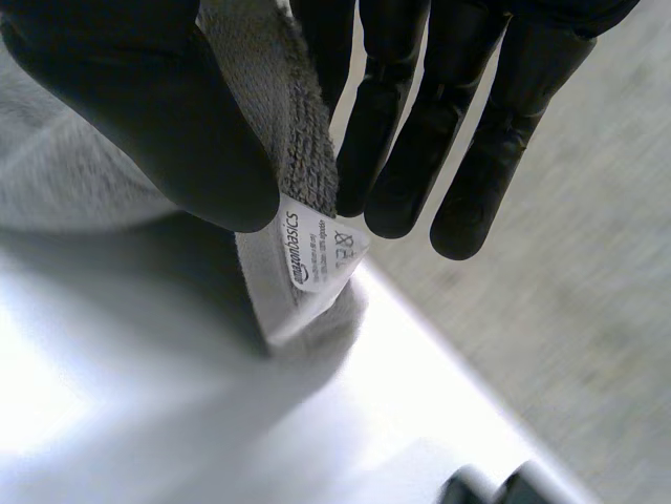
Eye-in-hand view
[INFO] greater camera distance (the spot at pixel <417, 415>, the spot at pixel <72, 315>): the spot at pixel <417, 415>
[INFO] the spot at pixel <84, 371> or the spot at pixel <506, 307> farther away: the spot at pixel <506, 307>
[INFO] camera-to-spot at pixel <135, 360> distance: 21.8 cm
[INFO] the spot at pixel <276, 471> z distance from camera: 22.1 cm
